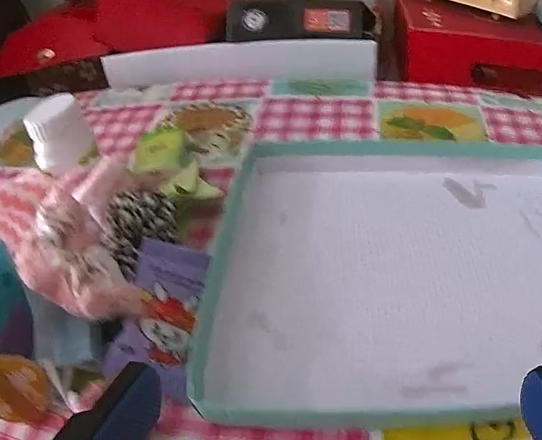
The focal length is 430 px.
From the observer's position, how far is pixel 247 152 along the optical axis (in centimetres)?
36.1

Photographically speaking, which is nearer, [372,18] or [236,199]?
[236,199]

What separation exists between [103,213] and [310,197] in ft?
0.54

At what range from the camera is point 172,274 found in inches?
11.02

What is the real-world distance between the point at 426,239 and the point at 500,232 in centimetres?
6.2

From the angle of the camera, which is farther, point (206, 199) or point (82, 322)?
point (206, 199)

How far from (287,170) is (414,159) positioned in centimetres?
11.2

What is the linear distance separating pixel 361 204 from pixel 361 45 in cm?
28.8

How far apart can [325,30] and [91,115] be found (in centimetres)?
32.8

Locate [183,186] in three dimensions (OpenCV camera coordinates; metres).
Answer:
(-0.076, -0.029, 0.368)

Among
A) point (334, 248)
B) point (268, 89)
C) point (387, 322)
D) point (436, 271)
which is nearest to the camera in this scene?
point (387, 322)

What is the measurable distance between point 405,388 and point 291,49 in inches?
18.16

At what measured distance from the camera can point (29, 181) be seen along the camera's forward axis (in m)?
0.34

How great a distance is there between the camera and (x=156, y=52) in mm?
588

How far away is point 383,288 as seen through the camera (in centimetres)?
27.8

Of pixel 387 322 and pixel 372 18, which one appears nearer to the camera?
pixel 387 322

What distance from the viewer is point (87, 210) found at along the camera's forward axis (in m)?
0.29

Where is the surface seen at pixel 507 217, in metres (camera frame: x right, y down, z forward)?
(0.189, -0.004, 0.311)

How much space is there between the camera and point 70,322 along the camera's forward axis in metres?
0.26

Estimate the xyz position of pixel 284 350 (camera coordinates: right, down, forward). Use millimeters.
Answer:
(7, 79, 255)

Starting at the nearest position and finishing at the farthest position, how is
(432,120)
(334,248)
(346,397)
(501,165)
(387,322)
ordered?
(346,397) < (387,322) < (334,248) < (501,165) < (432,120)

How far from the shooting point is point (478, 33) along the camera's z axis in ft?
1.72

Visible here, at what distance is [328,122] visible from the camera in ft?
1.45
